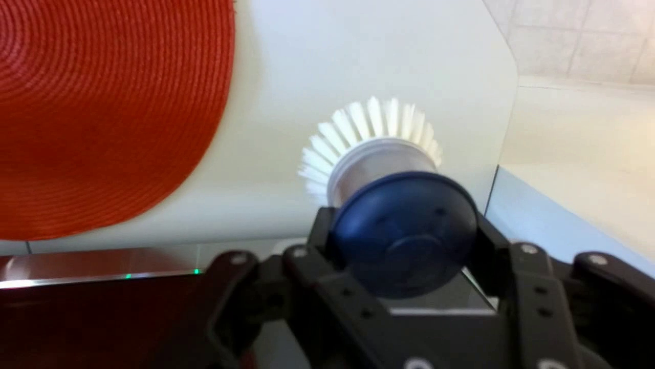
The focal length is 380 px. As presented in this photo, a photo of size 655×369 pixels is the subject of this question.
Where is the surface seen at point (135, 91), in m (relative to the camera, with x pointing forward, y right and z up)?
(0.300, -0.154, 0.075)

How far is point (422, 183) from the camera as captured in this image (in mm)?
127

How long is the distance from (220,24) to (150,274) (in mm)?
204

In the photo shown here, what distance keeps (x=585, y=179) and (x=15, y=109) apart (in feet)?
1.669

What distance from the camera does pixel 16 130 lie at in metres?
0.298

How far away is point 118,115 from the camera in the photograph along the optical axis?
0.305 metres

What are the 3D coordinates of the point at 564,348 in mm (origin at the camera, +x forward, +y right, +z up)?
(74, 46, -32)

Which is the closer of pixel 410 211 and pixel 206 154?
pixel 410 211

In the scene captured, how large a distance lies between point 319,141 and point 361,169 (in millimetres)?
42

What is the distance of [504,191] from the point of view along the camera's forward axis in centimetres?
38.0

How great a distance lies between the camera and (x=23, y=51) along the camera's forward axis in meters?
0.276

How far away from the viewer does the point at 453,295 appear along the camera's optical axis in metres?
0.293

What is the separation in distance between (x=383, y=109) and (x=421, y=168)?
0.150ft

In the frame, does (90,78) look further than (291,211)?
No

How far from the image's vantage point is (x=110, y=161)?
0.319 meters

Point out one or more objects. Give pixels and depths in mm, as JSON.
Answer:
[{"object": "dark blue round knob", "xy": [404, 236], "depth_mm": 126}]

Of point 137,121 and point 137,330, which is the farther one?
point 137,121

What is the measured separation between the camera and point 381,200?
0.126 meters
